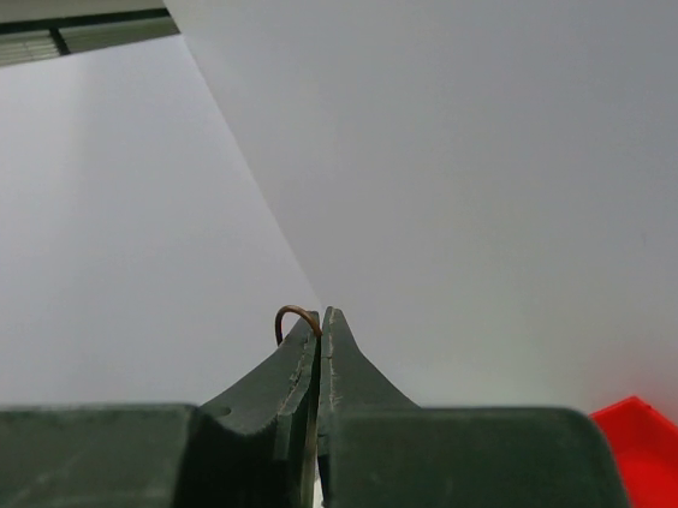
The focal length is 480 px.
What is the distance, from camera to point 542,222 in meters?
0.654

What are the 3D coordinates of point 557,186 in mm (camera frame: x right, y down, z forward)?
(285, -88, 618)

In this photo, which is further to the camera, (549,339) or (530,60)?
(549,339)

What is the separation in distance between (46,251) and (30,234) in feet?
0.108

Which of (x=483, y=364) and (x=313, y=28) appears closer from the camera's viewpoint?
(x=313, y=28)

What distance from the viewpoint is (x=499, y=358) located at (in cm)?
81.5

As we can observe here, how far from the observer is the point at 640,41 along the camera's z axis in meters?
0.490

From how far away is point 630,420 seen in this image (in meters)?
0.675

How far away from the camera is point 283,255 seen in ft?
3.338

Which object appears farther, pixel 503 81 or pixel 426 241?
pixel 426 241

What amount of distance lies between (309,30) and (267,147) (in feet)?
0.855

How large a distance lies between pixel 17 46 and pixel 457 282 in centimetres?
270.9

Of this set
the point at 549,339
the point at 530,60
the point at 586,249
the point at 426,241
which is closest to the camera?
the point at 530,60

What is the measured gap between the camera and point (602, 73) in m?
0.525

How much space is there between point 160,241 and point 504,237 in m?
0.583

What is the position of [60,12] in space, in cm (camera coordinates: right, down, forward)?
(-152.7, -132.6, 259.9)

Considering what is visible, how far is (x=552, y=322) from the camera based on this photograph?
2.347 ft

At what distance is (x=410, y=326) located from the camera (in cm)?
92.1

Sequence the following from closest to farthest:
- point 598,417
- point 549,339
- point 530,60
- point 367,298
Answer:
point 530,60 < point 598,417 < point 549,339 < point 367,298

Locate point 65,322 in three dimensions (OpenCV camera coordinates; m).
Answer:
(-0.426, 0.107, 0.734)

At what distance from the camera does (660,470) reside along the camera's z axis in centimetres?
63.3

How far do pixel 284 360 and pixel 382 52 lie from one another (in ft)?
2.200

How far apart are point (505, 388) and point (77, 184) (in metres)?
0.809
